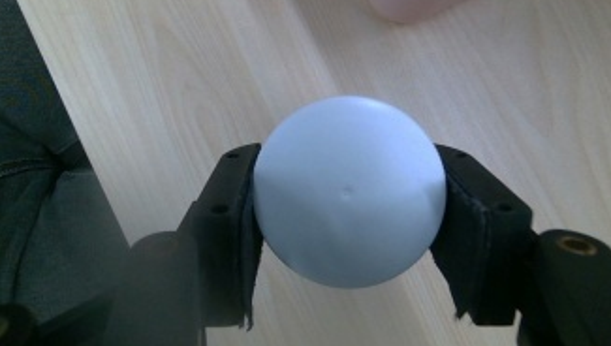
What is the depth value of the pale ball near <350, 204>? Measure in cm. The distance from the camera to the pale ball near <350, 204> is 8.2 cm.
What depth would a depth sensor at the camera report for the point at <149, 98>? Measure in cm. The point at <149, 98> sits 23.2 cm from the camera.
For the log: distance between the point at <207, 134> and the pale ball near <350, 204>? Measure in cm. The vector from the point at <207, 134> to the pale ball near <350, 204> has a length of 16.6 cm.
Determine whether the point at <202, 104> is located at a distance greater than 10 cm from the camera. Yes
what is distance of the point at <207, 134> to the camera
Measure in cm. The distance between the lens and the point at <207, 134> is 23.2 cm.
